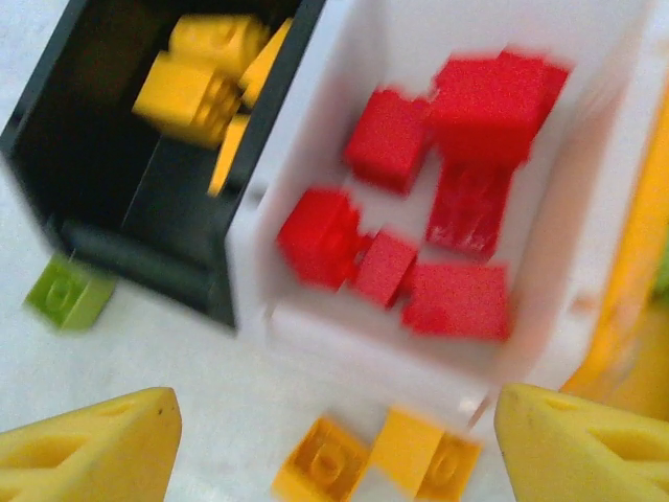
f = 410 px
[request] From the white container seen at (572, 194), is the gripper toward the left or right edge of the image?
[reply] Left
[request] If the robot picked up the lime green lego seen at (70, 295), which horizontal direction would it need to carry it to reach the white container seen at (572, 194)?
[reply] Right
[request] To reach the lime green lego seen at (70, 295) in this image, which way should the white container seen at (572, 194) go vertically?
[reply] Down
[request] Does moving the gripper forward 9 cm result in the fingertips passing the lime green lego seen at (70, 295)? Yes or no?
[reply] No
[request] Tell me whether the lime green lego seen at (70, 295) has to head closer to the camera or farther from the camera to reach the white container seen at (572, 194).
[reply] Closer
